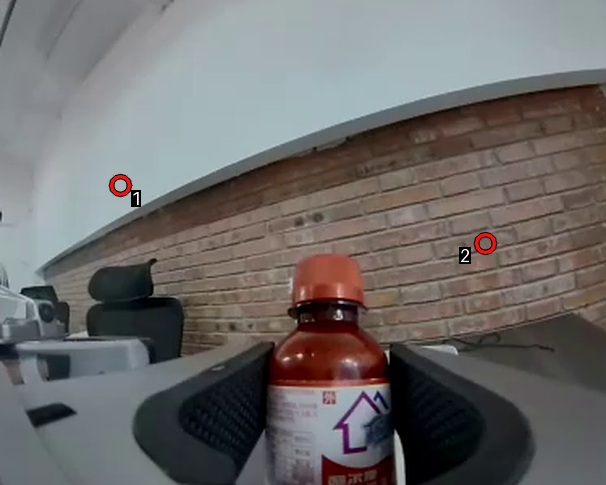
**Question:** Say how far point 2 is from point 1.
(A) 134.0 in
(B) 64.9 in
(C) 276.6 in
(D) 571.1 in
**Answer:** (B)

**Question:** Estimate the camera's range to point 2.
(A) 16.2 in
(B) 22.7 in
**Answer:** (B)

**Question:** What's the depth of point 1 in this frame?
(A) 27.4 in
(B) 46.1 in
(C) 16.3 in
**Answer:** (B)

